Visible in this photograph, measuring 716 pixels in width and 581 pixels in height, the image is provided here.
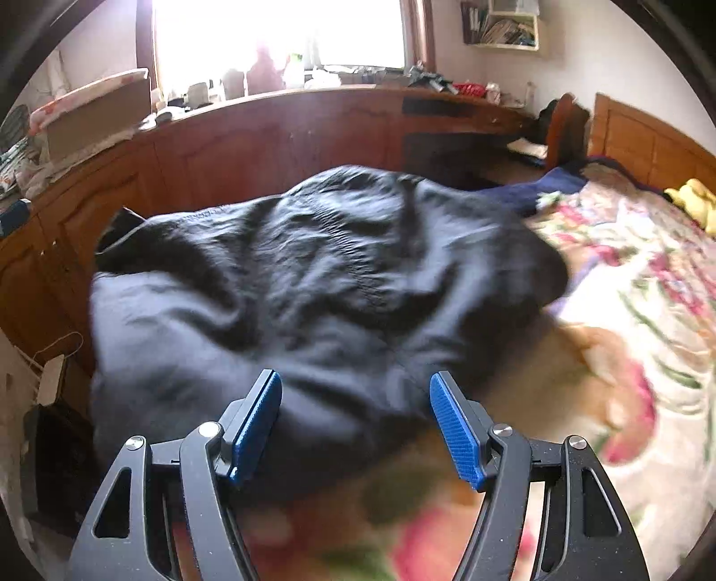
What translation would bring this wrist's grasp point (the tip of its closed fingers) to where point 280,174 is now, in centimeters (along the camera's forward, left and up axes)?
(60.4, 23.1, 41.9)

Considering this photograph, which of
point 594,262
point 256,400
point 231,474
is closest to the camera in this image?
point 231,474

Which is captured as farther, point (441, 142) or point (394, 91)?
point (441, 142)

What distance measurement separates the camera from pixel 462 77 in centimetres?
102.9

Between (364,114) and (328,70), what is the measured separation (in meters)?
0.43

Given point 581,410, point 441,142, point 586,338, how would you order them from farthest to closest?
point 441,142 → point 586,338 → point 581,410

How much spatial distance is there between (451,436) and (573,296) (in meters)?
0.20

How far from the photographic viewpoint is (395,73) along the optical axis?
92.1cm

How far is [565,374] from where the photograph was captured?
13.9 cm

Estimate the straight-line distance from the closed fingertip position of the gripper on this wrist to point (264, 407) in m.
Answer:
0.05

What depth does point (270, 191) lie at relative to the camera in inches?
29.49

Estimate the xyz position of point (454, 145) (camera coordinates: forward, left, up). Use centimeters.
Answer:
(104.7, -43.0, 70.9)

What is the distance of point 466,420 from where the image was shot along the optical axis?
75 mm

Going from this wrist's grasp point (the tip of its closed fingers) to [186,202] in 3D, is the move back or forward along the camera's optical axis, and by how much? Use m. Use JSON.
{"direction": "forward", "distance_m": 0.502}

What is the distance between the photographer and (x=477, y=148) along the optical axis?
1040 mm

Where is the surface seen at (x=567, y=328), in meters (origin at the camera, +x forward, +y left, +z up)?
(0.168, -0.159, -0.019)

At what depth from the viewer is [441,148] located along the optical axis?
3.318 ft

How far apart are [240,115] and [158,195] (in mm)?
312

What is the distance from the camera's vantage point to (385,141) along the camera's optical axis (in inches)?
33.76

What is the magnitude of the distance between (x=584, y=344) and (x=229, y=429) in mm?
222

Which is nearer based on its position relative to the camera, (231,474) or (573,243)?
(231,474)

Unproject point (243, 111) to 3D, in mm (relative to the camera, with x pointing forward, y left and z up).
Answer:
(564, 307, 512)

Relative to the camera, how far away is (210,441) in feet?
0.20

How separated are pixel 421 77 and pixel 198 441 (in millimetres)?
1412

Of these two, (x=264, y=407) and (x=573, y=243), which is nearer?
(x=264, y=407)

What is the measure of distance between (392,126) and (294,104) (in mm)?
377

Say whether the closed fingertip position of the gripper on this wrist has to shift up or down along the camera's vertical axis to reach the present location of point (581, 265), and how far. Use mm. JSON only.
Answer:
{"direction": "up", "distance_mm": 78}
